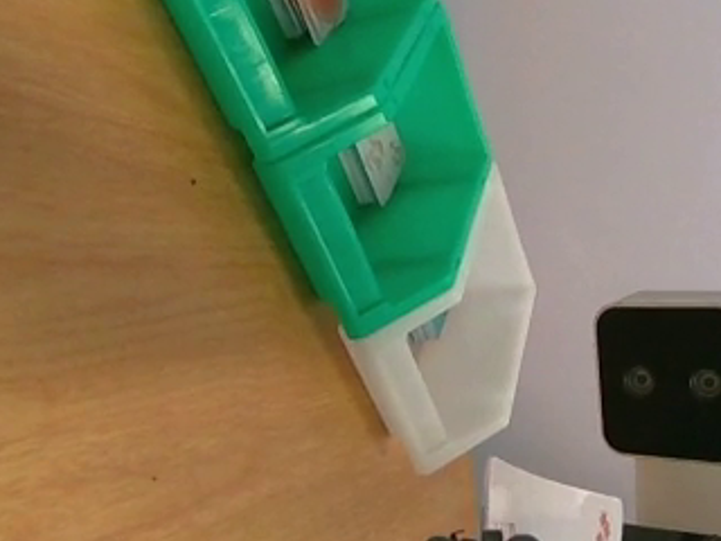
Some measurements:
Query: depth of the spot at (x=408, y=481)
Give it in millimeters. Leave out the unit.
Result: 615
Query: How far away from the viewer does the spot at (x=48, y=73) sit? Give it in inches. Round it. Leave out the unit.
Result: 14
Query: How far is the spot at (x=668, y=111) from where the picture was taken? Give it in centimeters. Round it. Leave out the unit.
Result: 71
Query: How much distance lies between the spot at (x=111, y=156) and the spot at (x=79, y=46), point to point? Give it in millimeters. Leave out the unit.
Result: 46
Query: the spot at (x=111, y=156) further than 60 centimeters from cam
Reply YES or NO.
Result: NO.
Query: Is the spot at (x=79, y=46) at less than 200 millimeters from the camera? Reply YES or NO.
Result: NO.
